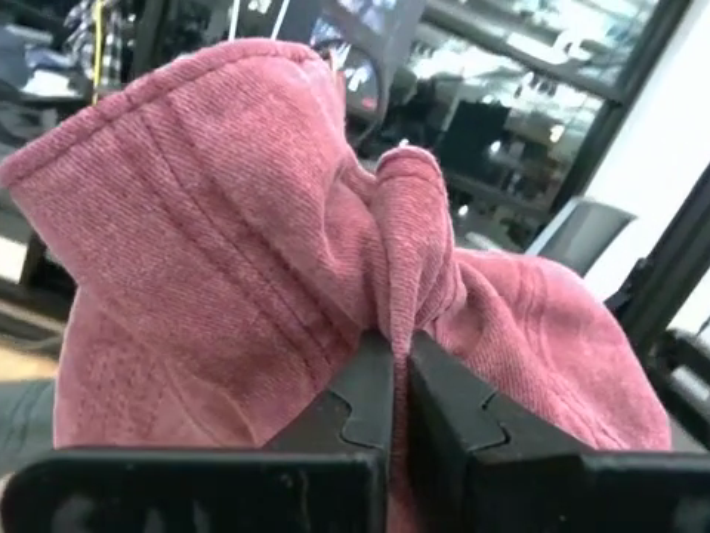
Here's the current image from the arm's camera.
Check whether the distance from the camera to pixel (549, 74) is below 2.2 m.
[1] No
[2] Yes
[1]
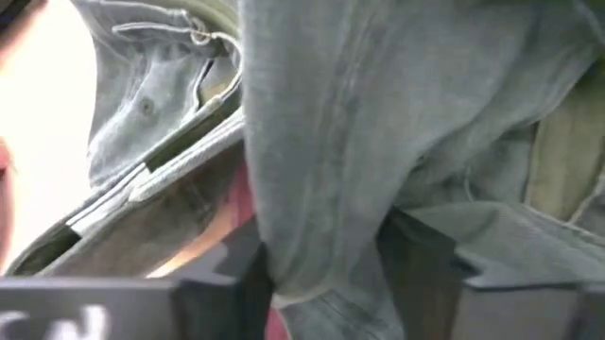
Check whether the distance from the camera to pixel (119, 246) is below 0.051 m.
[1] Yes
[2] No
[2]
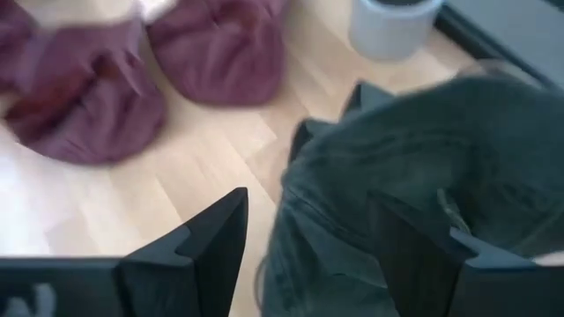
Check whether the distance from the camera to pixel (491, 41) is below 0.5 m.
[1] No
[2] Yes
[2]
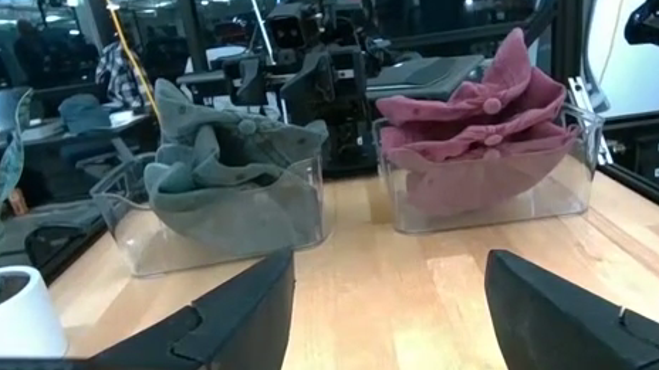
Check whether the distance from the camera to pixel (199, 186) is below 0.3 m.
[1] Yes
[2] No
[2]
